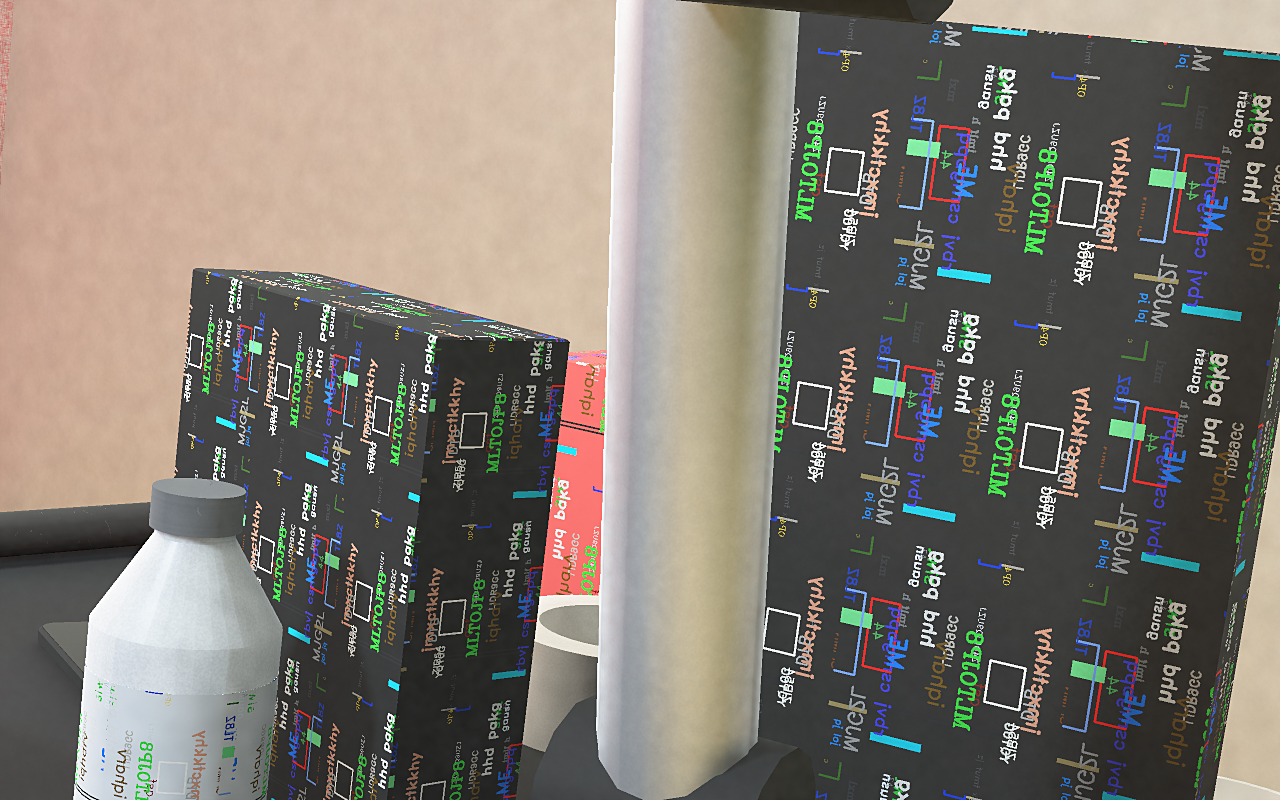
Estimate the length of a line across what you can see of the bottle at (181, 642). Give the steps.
Actual size ≈ 6.1 cm
Edge pixels: (88, 634), (280, 651)
Size in the image = √((280 − 88)² + (651 − 634)²) = 193 px
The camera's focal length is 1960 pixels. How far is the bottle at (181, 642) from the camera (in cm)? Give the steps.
Depth = focal length × actual size ÷ size in the image = 1960 × 6.1 ÷ 193 = 61.9 cm
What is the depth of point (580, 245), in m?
3.563
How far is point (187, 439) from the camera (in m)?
0.761
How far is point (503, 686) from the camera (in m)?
0.684
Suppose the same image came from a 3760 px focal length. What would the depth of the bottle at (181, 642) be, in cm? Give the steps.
Depth = focal length × actual size ÷ size in the image = 3760 × 6.1 ÷ 193 = 118.8 cm
